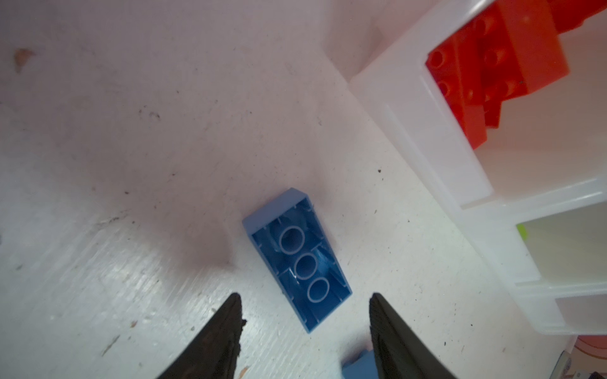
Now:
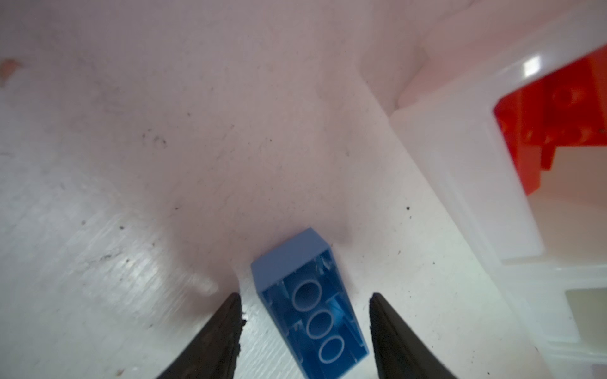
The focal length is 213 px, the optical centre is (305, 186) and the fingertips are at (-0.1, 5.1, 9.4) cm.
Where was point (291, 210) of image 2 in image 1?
[274, 174]
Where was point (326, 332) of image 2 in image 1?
[312, 274]
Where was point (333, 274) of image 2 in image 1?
[314, 224]
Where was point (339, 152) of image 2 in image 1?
[312, 121]
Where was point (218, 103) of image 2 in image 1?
[202, 81]
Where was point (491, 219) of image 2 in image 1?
[444, 166]
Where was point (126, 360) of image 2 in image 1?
[138, 313]
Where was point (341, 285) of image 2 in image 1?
[322, 233]
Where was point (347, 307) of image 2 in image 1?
[329, 253]
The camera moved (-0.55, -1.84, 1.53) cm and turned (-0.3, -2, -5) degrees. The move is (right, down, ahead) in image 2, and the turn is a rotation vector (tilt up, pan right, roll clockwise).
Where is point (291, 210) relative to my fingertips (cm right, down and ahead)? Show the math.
In image 1: (274, 174)
Lens distortion: small
Corrected for the turn = (274, 174) rotated by (0.3, 2, 5) degrees = (283, 171)
Disparity in y = 171 - 210 = -39 px
Pixels from centre = 171 - 186 = -15 px
Depth = (focal length × move down - pixels from centre × move ahead) / disparity = (213 × (-1.84) - (-15) × 1.53) / (-39) = (-391.92 - (-22.95)) / (-39) = -368.97 / (-39) = 9.5 cm
Right of the camera = (x - centre x) × depth / focal length = (291 - 305) × 9.5 / 213 = -0.6 cm
Down from the camera = (y - centre y) × depth / focal length = (210 - 186) × 9.5 / 213 = 1.1 cm
Offset = (right, down, depth) - fingertips = (-0.6, 1.1, 9.5) - (-0.1, 5.1, 9.4) = (-0.5, -4.0, 0.1) cm
Between the fingers? no
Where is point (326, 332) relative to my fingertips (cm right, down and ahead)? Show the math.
In image 1: (312, 274)
Lens distortion: small
Corrected for the turn = (312, 274) rotated by (0.3, 2, 5) degrees = (312, 273)
Disparity in y = 273 - 332 = -59 px
Pixels from centre = 273 - 186 = 87 px
Depth = (focal length × move down - pixels from centre × move ahead) / disparity = (213 × (-1.84) - 87 × 1.53) / (-59) = (-391.92 - 133.11) / (-59) = -525.03 / (-59) = 8.9 cm
Right of the camera ≈ 0.9 cm
Down from the camera ≈ 5.7 cm
Offset = (right, down, depth) - fingertips = (0.9, 5.7, 8.9) - (-0.1, 5.1, 9.4) = (1.0, 0.6, -0.5) cm
Between the fingers? yes
